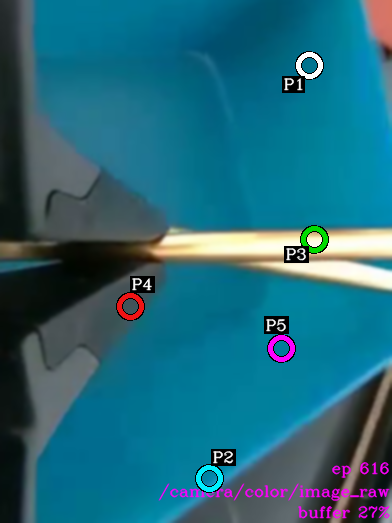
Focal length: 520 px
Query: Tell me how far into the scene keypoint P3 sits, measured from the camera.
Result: Estimated at 4.4 inches.
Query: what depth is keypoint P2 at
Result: Close to 4.4 inches.
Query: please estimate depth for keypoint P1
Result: Roughly 6.9 inches from the viewpoint.
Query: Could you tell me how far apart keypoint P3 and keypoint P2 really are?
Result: Looks like 2.1 inches.
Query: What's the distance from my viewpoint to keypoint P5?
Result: That's 6.9 inches.
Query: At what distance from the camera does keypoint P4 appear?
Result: Keypoint P4 sits about 3.4 inches away.
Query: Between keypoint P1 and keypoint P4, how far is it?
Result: Approximately 5.0 inches.
